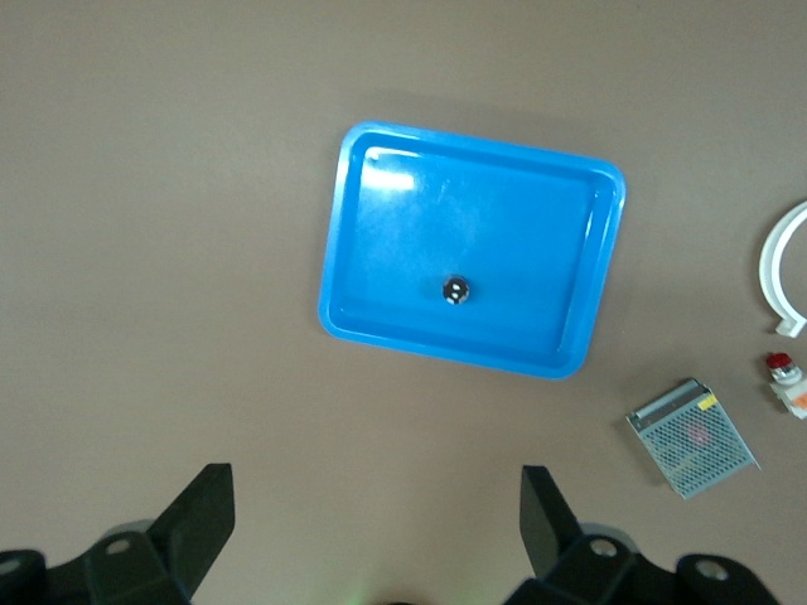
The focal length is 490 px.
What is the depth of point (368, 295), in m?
0.63
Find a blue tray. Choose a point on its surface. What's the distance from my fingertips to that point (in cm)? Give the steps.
Where the fingertips would meet: at (376, 492), depth: about 16.4 cm
Blue tray: at (378, 252), depth: about 62.2 cm
Ahead = object depth - fingertip depth = 62.2 - 16.4 = 45.8 cm
Right of the fingertips: about -2.6 cm
Down from the fingertips: about -13.2 cm
Total distance = sqrt(ahead^2 + right^2 + down^2) = sqrt(45.8^2 + (-2.6)^2 + (-13.2)^2) = 47.7 cm
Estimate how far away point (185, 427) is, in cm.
68.7
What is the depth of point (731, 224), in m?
0.58
